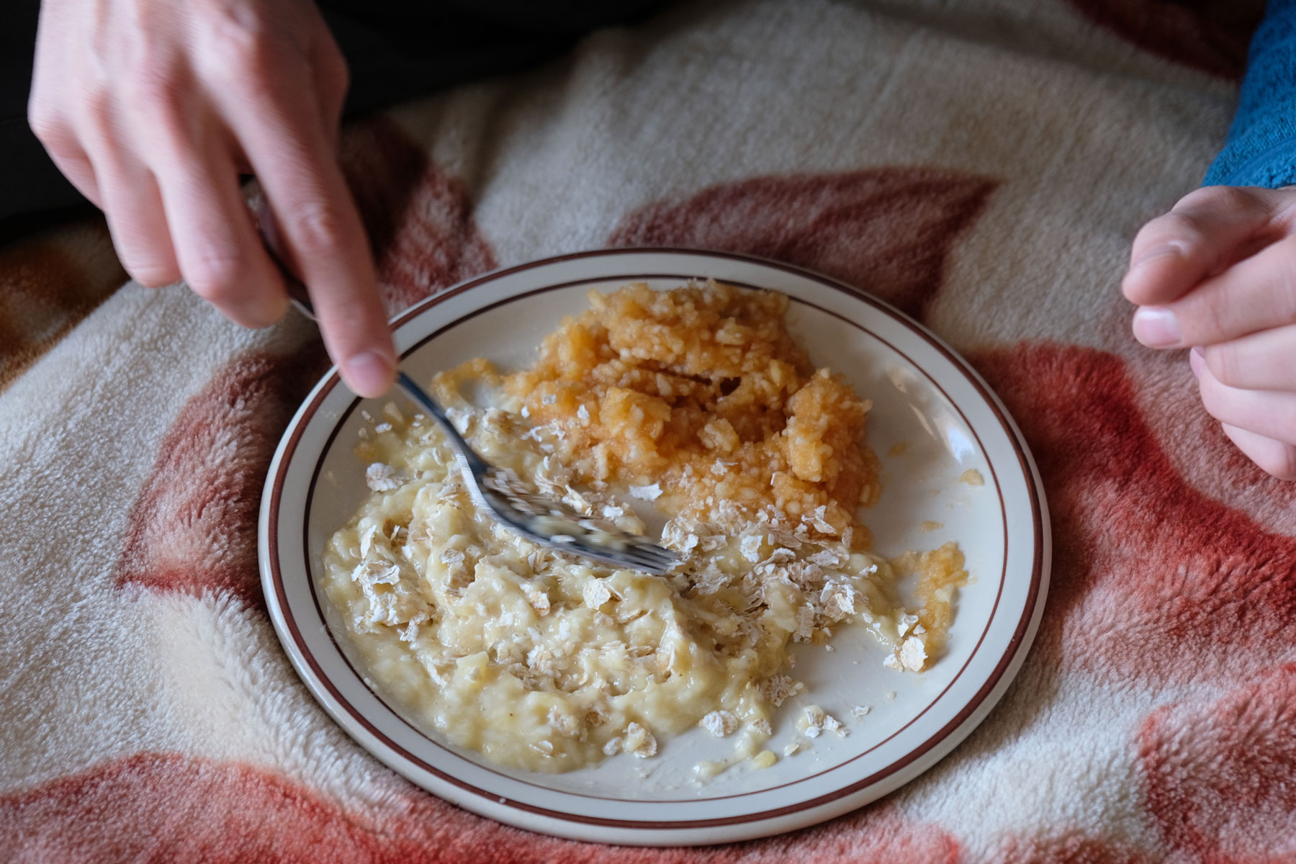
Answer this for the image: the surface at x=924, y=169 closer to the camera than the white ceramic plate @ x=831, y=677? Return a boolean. False
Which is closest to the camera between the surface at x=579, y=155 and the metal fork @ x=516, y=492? The metal fork @ x=516, y=492, I think.
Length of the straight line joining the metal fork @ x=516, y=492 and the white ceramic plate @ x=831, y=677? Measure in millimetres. It's about 113 mm.
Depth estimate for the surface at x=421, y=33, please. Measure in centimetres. About 59.4 cm.
